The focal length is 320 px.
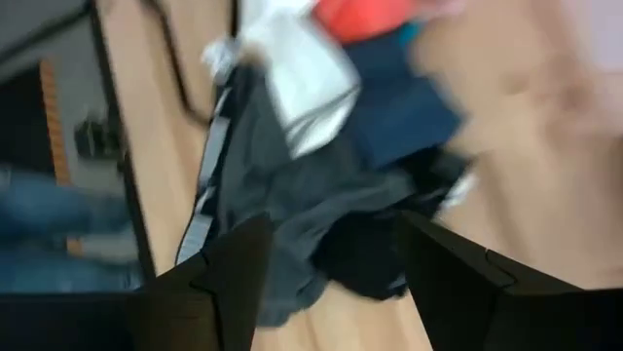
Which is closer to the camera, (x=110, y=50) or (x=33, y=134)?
(x=110, y=50)

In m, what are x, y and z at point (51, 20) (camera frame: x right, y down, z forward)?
(-1.316, -0.788, 1.599)

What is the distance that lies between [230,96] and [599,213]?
1.225 ft

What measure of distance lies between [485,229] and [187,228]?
32.1 cm

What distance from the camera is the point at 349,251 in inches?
10.46

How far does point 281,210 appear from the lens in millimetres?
298

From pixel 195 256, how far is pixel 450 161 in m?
0.268

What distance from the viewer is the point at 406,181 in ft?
0.879

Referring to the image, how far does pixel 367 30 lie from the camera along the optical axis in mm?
283

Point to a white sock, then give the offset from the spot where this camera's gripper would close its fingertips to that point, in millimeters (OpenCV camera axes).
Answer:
[307,68], offset (-13, -124, 204)

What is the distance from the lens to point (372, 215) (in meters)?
0.267

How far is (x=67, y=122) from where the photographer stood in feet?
4.943

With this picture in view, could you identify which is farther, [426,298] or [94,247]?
[94,247]

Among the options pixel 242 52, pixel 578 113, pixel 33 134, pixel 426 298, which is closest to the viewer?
pixel 426 298

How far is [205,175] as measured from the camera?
0.370m

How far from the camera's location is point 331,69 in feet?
1.000

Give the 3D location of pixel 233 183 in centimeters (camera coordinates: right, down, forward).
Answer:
(-8.1, 0.8, 33.6)

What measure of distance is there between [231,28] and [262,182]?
198 mm
